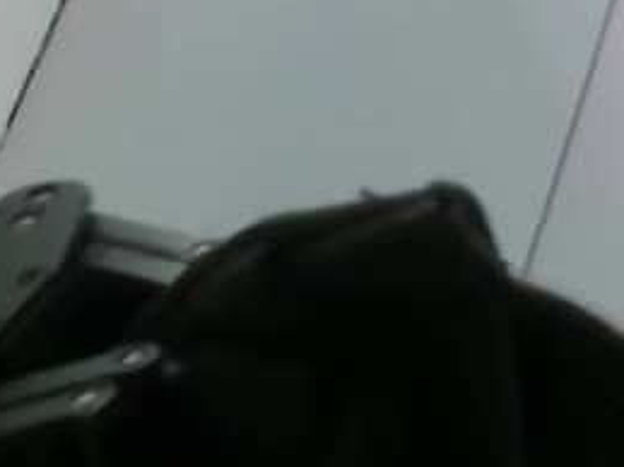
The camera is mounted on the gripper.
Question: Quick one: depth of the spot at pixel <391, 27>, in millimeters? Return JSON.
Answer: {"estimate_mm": 815}

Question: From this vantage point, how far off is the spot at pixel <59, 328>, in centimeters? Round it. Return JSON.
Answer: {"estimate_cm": 18}

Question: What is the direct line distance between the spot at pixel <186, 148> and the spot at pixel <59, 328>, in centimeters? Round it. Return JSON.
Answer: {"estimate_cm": 68}

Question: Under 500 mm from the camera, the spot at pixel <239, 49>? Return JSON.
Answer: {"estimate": false}

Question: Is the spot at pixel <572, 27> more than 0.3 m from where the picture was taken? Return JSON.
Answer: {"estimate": true}

